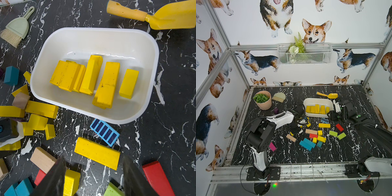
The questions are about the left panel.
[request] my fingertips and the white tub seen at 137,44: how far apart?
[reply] Roughly 0.211 m
